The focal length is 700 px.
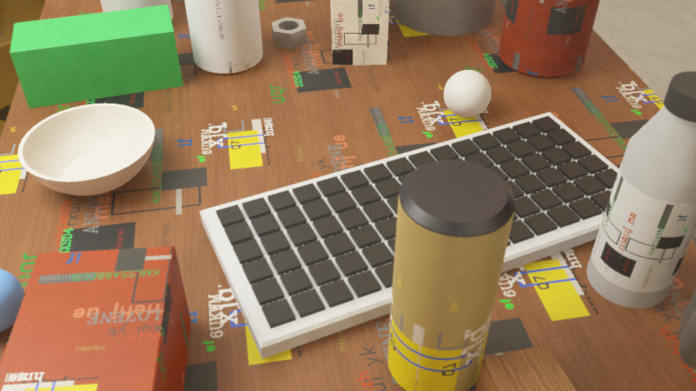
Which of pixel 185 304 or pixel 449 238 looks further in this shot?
pixel 185 304

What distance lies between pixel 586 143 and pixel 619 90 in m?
0.12

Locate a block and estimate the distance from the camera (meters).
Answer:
(96, 56), 0.595 meters

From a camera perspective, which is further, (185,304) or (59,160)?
(59,160)

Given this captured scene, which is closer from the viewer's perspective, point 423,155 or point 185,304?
point 185,304

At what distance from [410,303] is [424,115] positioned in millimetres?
289

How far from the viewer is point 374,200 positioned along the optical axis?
0.49 meters

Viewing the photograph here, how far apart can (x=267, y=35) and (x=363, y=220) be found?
1.028 feet

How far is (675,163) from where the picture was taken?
372 mm

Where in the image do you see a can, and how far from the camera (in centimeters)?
(446, 275), 31.8 centimeters

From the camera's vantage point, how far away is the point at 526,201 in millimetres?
491

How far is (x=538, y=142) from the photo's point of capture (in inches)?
21.44

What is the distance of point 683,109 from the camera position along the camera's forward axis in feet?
1.18

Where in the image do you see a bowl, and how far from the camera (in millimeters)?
(88, 148), 553 millimeters

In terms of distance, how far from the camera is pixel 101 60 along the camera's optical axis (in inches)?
23.57

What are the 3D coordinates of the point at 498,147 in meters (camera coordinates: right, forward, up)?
(0.116, 0.539, 0.037)

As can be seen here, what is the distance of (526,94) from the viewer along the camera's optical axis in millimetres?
629

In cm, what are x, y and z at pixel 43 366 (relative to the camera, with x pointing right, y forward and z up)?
(-14.3, 32.4, -8.0)

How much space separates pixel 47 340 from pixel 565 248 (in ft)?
1.07

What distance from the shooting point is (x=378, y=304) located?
1.390ft
